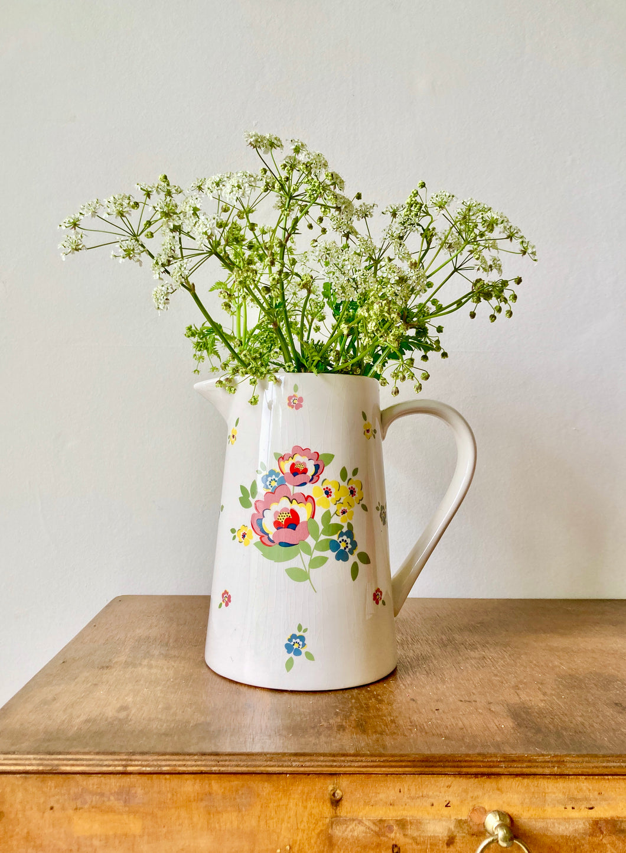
Input: width of the jug handle located at <449, 497>? Reply in plain English.
Output: Around 7.9cm across.
Input: Estimate the actual length of the white ceramic jug located at <313, 532>. Reply in plain English.
Output: Estimated 22.6cm.
Input: Which one is more distant from the lens: the white flower cluster located at <229, 185> or the jug handle located at <449, 497>? Reply in plain English.
Output: The jug handle is the farther one.
Input: What's the biggest dimension of the jug handle located at <449, 497>? Reply in plain English.
Output: 17.0cm, roughly.
